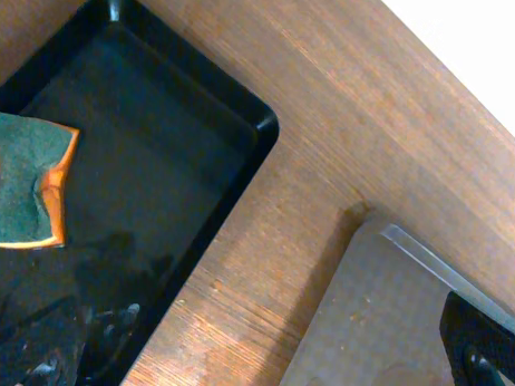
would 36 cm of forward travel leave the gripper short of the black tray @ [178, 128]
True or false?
false

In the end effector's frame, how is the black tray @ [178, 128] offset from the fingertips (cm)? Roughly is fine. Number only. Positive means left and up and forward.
[8, -3, 25]

